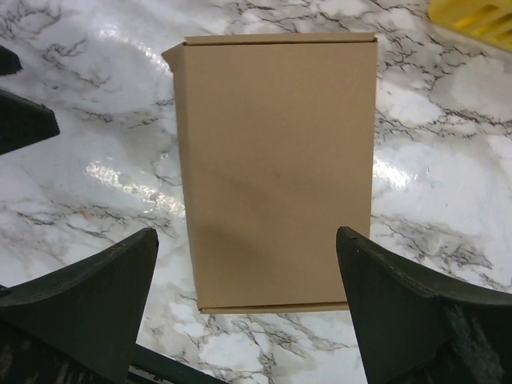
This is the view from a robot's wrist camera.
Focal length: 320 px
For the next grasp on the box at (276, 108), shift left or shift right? Right
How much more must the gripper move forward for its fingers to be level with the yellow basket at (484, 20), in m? 0.138 m
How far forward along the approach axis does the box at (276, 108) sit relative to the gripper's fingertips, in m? 0.104 m
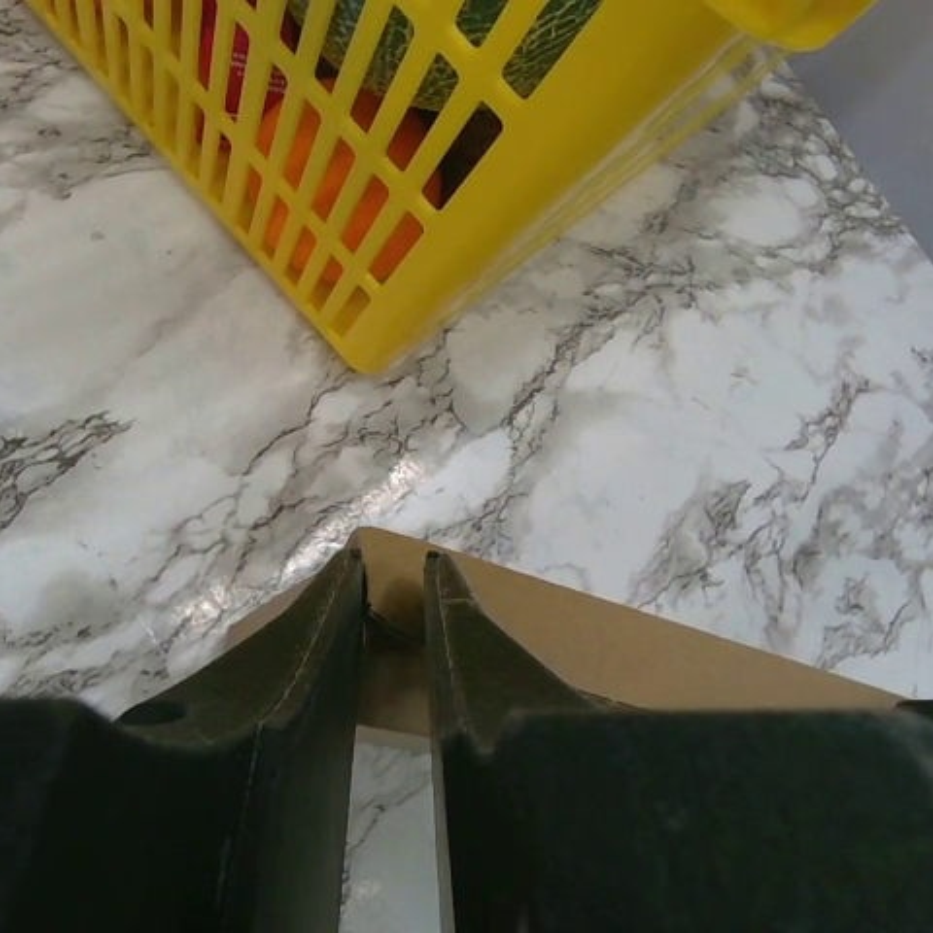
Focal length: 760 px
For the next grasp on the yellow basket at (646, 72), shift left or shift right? Right
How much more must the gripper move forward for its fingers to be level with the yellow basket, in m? 0.077 m
